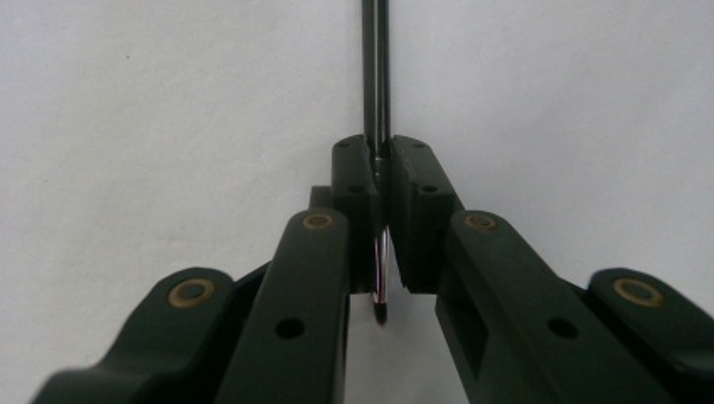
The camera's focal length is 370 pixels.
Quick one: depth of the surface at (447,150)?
Looking through the camera, the surface at (447,150) is about 4.3 inches away.
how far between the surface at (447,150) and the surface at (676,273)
Taking depth into account, the surface at (447,150) and the surface at (676,273) are 3.3 inches apart.
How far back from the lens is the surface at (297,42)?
Along the camera's viewing axis, the surface at (297,42) is 4.1 inches out.
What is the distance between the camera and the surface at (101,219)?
The camera sees the surface at (101,219) at a depth of 4.1 inches.
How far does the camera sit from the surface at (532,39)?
Along the camera's viewing axis, the surface at (532,39) is 4.2 inches out.
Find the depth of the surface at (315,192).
The camera sees the surface at (315,192) at a depth of 3.7 inches.
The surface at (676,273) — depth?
The range from the camera to the surface at (676,273) is 4.5 inches.
